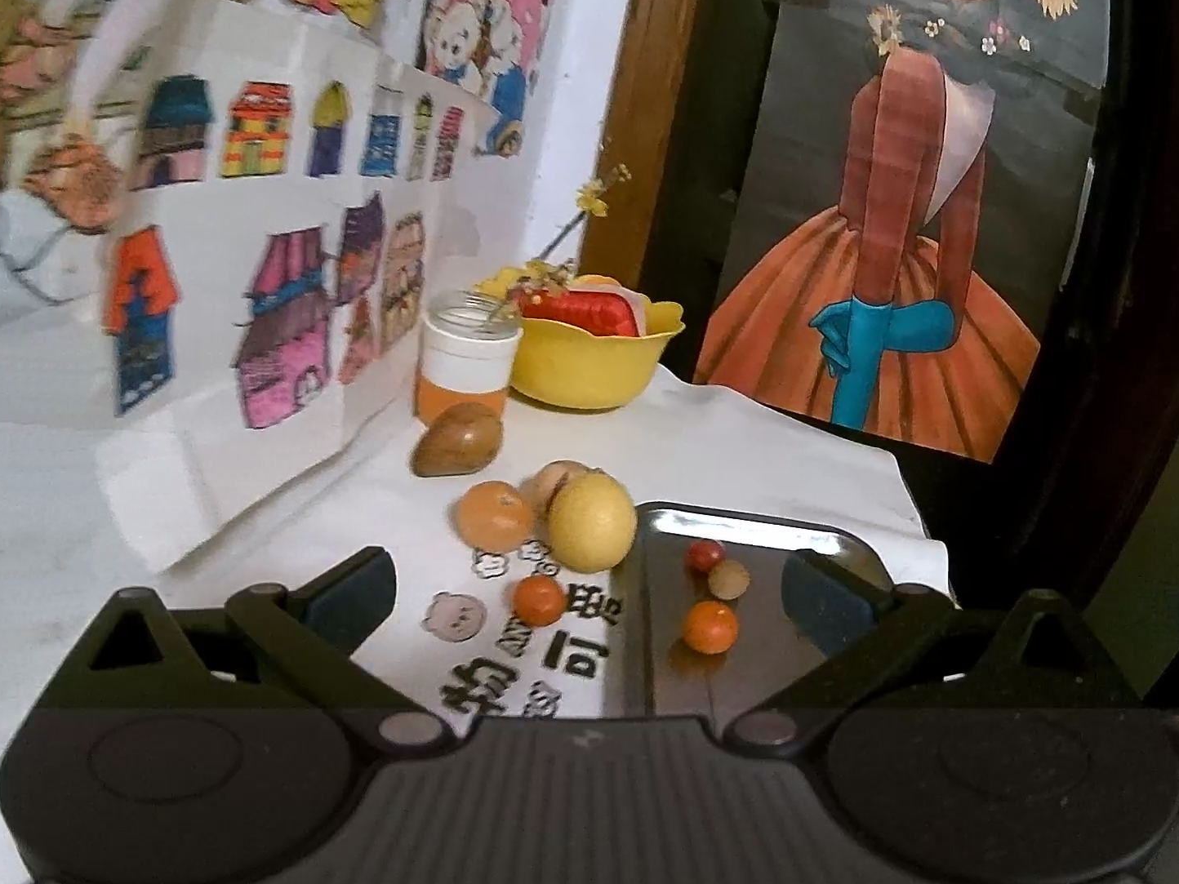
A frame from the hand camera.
### Which would hide a smaller part of the camera image when carried close to the lens, the yellow pear-like fruit at pixel (593,516) or the cherry tomato at pixel (540,597)?
the cherry tomato

### Is the cherry tomato at pixel (540,597) more likely than the yellow pear-like fruit at pixel (593,516) to fit entirely within the robot hand?
yes

